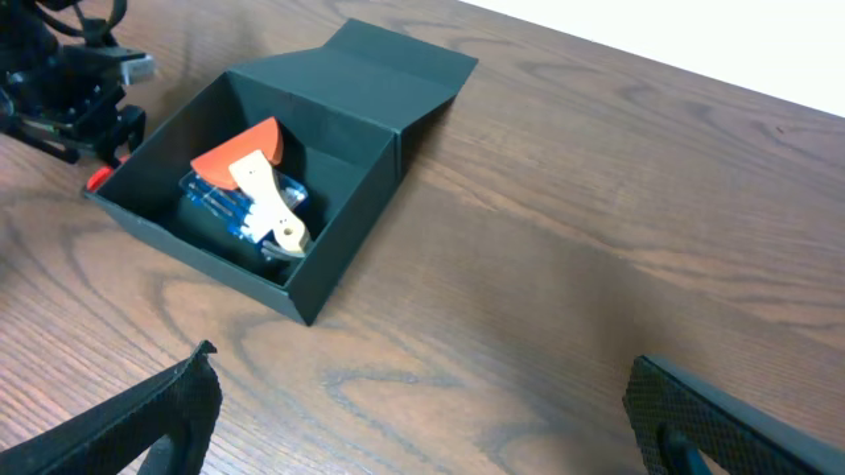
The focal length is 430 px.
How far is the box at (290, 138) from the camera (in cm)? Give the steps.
Real size ≈ 21.5 cm
Edge pixels: (207, 86), (387, 200)
Apparent size = √((387 - 207)² + (200 - 86)²) = 213 px
Distance = focal length × real size / apparent size = 430 × 21.5 / 213 = 43.4 cm
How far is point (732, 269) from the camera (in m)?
0.43
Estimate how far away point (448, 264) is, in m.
0.42
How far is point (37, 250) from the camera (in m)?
0.41
